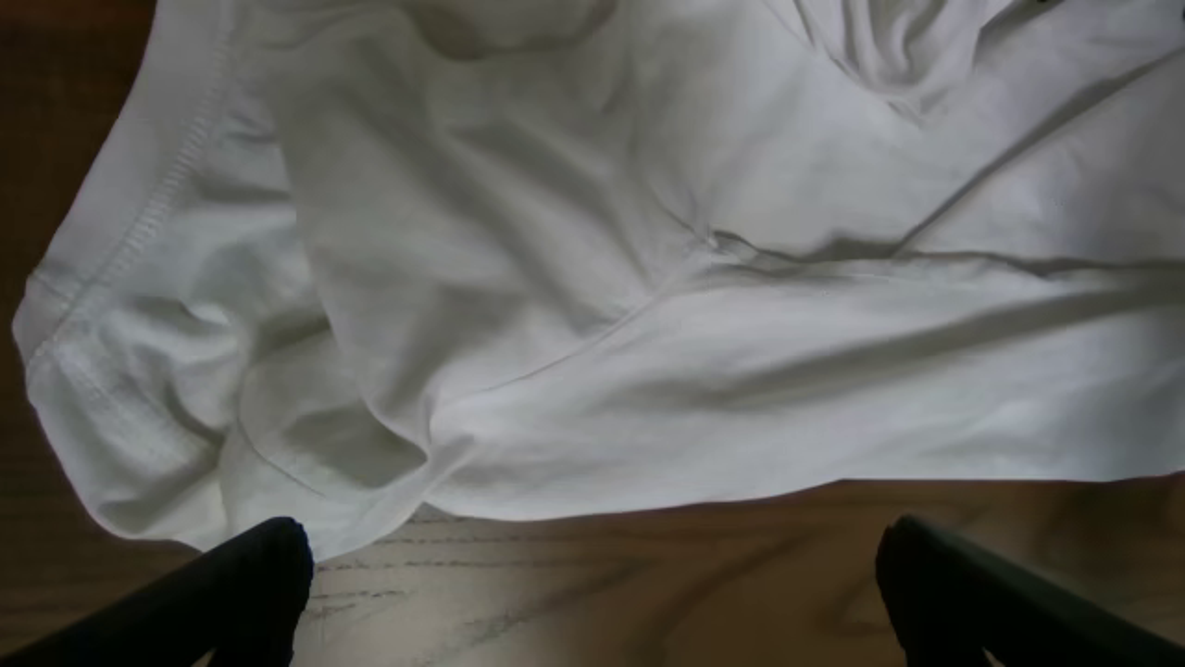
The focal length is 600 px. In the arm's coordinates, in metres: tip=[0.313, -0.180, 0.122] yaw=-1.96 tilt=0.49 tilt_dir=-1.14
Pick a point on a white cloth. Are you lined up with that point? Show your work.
White cloth: pixel (537, 260)
Spot straight below the gripper: (475, 400)
Error right in the image ≈ 0.025 m
Error up in the image ≈ 0.048 m
Image right, in the arm's axes = (cos(yaw), sin(yaw)) = (cos(-1.96), sin(-1.96)) = (-0.379, -0.925)
Image up, in the arm's axes = (-sin(yaw), cos(yaw)) = (0.925, -0.379)
Move = error right * image right + error up * image up = 0.025 * (-0.379, -0.925) + 0.048 * (0.925, -0.379) = (0.035, -0.041) m
New position = tip + move = (0.313, -0.180) + (0.035, -0.041) = (0.348, -0.221) m
Distance to move = sqrt(0.035^2 + (-0.041)^2) = 0.054 m
Lined up (within 0.02 m)? 0.054 >= 0.02, so no
